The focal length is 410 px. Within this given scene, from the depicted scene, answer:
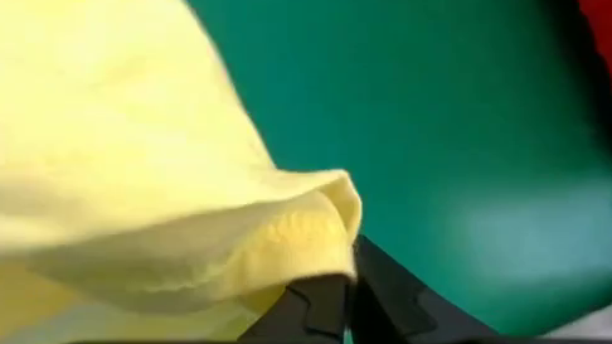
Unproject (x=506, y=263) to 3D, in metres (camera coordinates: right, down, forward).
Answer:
(0.115, 0.053, 0.230)

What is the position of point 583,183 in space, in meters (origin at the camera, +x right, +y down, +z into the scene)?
(0.207, 0.009, 0.301)

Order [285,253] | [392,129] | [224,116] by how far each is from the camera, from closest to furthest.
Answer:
[285,253]
[224,116]
[392,129]

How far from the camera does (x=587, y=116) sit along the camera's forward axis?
12.89 inches

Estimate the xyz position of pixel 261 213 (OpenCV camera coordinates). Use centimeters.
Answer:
(-1.2, 1.1, 10.7)

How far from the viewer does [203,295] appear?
0.357 feet

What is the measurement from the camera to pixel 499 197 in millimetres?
240

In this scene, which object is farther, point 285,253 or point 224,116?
point 224,116

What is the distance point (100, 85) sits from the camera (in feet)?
0.412

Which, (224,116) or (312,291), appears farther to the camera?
(224,116)

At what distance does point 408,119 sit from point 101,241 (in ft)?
0.525

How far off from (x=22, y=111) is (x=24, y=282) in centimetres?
4.7

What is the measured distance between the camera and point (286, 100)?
0.176 meters

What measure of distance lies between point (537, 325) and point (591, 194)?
130 millimetres

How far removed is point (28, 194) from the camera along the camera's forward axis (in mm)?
103

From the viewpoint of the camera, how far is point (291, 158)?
17.1 centimetres

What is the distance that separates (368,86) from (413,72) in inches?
1.44

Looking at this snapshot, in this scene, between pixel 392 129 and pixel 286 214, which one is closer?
pixel 286 214

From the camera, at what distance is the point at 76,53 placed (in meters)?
0.126

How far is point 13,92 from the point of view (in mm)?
110

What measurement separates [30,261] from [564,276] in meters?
0.287

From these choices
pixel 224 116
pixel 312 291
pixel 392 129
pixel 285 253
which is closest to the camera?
pixel 312 291

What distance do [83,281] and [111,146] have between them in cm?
3.8
